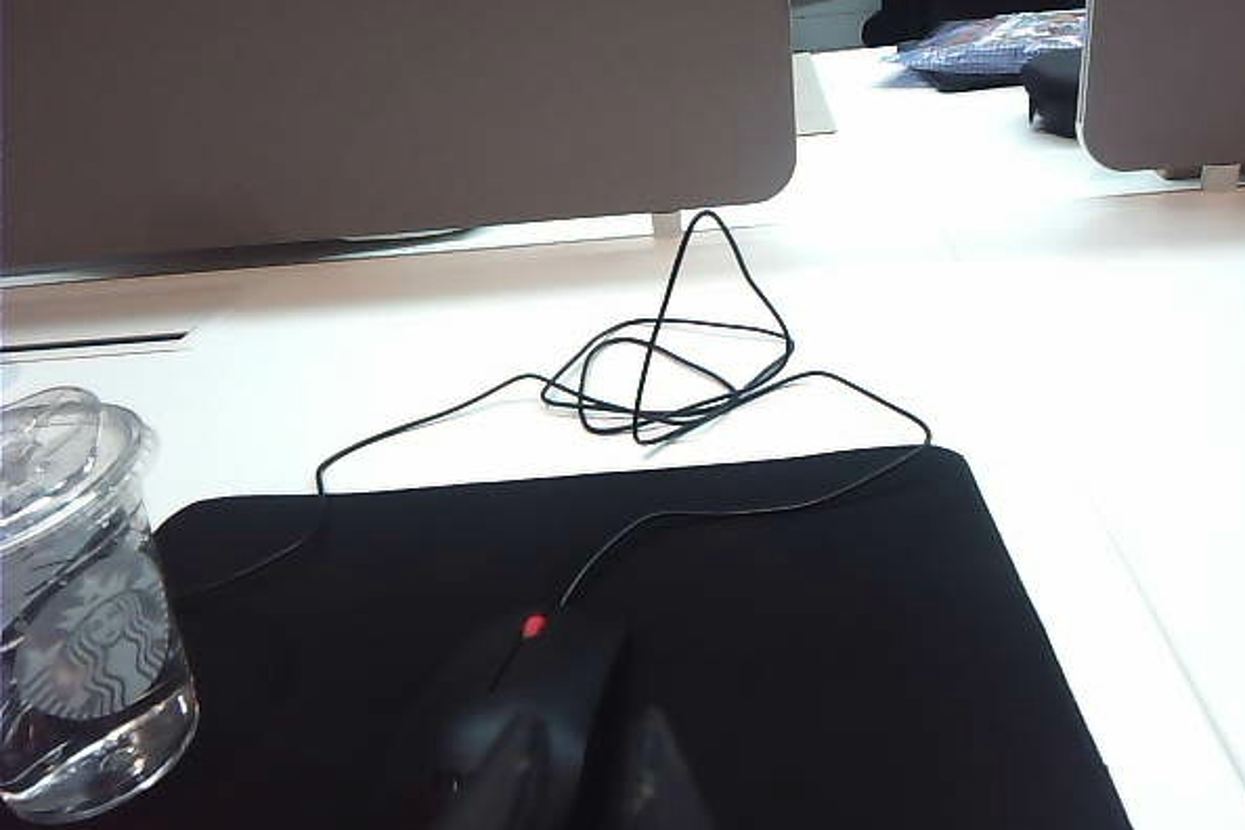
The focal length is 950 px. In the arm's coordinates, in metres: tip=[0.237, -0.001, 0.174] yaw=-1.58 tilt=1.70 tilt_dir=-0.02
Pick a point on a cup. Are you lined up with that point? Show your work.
Cup: at (99, 709)
Spot straight below the gripper: below the image
Offset right in the image ≈ -0.176 m
Offset up in the image ≈ 0.138 m
Image right, in the arm's axes = (cos(yaw), sin(yaw)) = (cos(-1.58), sin(-1.58)) = (-0.009, -1.000)
Image up, in the arm's axes = (-sin(yaw), cos(yaw)) = (1.000, -0.009)
Move = offset right · image right + offset up · image up = -0.176 · (-0.009, -1.000) + 0.138 · (1.000, -0.009) = (0.140, 0.175) m
New position = tip + move = (0.237, -0.001) + (0.140, 0.175) = (0.377, 0.174) m
Length of the move = √(0.140² + 0.175²) = 0.224 m
Lined up (within 0.02 m)? 0.224 ≥ 0.02, so no
